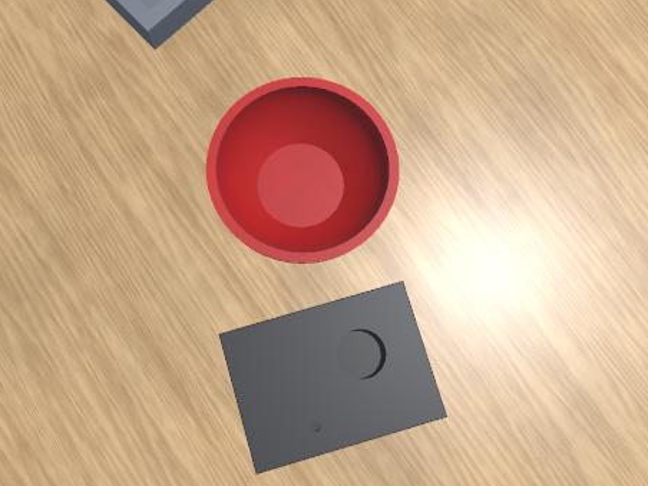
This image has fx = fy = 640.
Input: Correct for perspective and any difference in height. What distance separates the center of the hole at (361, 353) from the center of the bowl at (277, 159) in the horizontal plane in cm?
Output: 9.0
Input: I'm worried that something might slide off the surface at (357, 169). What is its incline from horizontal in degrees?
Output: 45
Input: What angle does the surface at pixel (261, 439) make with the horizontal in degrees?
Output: 0
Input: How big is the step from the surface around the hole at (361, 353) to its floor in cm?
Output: 1.6
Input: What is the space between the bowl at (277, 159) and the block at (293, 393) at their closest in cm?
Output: 1.9
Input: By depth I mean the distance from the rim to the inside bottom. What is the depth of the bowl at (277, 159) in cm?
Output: 2.9
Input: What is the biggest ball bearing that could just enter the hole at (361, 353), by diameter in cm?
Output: 2.2
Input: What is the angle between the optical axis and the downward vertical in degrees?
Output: 12
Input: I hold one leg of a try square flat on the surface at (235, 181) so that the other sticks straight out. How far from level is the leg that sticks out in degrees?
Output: 39
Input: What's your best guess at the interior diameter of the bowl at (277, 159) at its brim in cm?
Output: 8.1
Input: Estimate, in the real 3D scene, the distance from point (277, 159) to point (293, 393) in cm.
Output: 11.9
